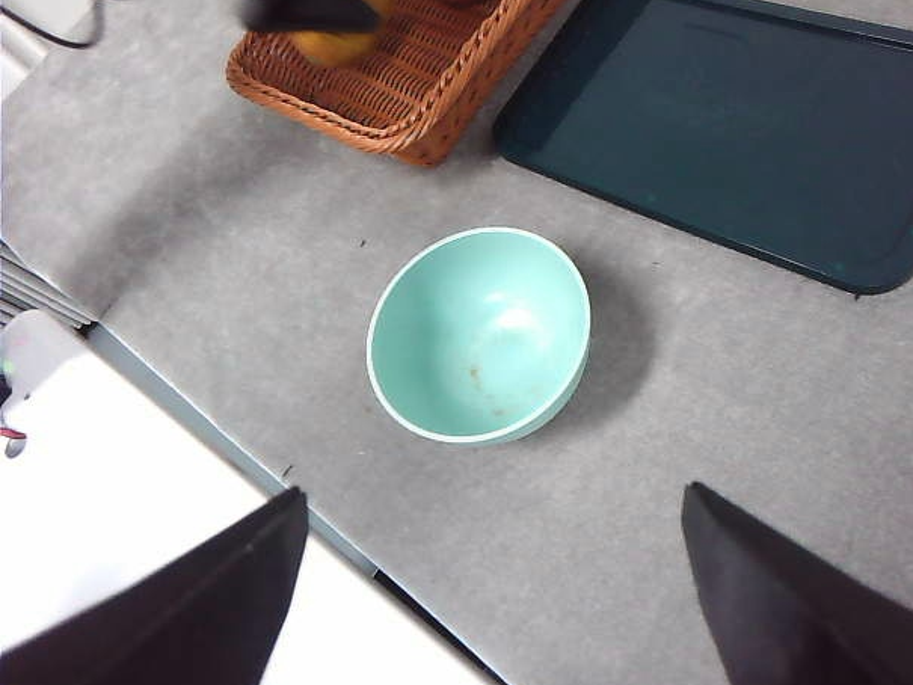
Q: Estimate the sideways and vertical offset of the dark flat tray at pixel x=725, y=119 from the gripper's line of sight. Answer in centimeters. A rough figure will do. Just the number. Count right and down as positive.
A: 14, -5
Q: Tell me how far into the scene the dark flat tray at pixel x=725, y=119 sits, measured from the camera. Answer in centimeters. A rough figure will do. Just the number.
A: 41
